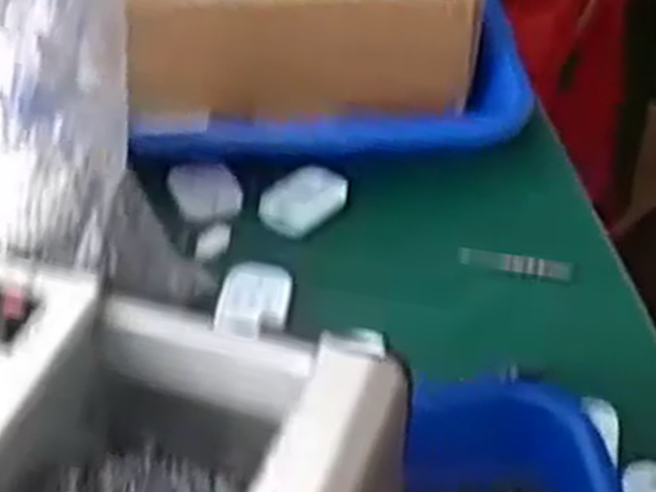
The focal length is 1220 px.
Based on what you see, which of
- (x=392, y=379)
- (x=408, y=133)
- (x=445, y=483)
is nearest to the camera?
(x=392, y=379)

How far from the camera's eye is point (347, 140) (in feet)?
1.894

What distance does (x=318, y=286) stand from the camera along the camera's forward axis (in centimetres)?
53.3

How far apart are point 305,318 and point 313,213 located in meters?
0.060

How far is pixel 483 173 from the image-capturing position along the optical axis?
57.2 centimetres

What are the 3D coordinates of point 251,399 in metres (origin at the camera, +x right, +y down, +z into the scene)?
(-0.020, 0.040, 0.318)

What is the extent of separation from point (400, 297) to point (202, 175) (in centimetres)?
11.2

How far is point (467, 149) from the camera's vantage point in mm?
577

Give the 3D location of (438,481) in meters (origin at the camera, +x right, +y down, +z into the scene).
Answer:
(0.040, 0.084, 0.442)

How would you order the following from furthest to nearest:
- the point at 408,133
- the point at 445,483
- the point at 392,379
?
1. the point at 408,133
2. the point at 445,483
3. the point at 392,379

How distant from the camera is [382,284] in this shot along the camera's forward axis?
1.762 feet

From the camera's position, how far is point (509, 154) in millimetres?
577

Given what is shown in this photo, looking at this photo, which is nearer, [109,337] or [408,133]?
[109,337]

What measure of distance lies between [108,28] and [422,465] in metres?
0.202

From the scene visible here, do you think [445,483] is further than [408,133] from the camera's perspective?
No

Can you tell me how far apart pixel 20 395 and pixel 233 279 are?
24.0 cm

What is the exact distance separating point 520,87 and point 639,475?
207 millimetres

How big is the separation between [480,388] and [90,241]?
0.510ft

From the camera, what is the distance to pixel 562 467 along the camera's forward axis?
0.433m

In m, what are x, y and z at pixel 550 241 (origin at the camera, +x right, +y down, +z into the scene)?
(0.100, -0.002, 0.550)

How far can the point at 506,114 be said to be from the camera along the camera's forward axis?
581 mm

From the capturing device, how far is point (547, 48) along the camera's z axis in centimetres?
133.1

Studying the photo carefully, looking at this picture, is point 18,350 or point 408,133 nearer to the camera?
point 18,350
